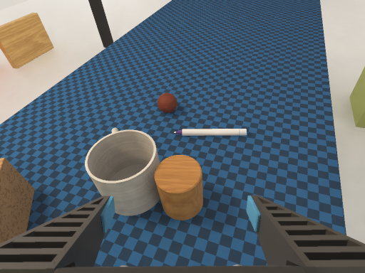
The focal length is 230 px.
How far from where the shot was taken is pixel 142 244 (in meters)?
0.279

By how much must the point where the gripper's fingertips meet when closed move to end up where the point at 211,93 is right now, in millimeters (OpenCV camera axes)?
(64, -136, 365)

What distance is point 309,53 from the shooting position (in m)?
0.591

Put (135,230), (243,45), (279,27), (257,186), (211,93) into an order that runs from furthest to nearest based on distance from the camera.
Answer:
(279,27) → (243,45) → (211,93) → (257,186) → (135,230)

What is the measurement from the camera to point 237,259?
0.258 metres

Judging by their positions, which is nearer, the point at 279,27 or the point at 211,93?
the point at 211,93

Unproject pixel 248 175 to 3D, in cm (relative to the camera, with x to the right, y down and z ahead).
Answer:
(9.7, 5.8, 33.7)

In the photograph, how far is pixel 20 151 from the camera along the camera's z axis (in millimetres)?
420

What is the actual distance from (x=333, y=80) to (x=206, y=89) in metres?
1.485

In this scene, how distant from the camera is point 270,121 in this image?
41.7 cm

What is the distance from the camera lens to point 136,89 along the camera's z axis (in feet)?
1.770

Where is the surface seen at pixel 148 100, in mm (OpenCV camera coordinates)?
(-74, -78, 501)

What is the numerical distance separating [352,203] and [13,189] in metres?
1.134

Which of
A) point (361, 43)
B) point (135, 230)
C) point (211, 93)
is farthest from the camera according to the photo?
point (361, 43)

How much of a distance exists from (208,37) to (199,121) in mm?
407

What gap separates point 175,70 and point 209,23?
34.4 centimetres

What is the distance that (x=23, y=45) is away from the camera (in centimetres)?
218.9

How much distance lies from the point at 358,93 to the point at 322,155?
1.253 meters

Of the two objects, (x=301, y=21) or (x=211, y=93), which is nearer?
(x=211, y=93)

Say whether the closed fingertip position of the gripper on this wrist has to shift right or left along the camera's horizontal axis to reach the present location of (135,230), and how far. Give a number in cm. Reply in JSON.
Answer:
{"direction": "left", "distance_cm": 5.8}

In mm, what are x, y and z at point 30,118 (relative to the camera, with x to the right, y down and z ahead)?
(-325, -39, 492)

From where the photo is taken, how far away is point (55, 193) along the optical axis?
0.346m

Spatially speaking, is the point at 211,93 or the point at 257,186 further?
the point at 211,93

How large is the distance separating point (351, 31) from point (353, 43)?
0.282m

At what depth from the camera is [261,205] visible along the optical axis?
0.122m

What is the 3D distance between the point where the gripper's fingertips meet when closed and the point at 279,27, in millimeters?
778

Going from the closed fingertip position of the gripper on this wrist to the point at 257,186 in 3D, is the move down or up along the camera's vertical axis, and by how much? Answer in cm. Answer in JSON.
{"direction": "down", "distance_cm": 3.1}
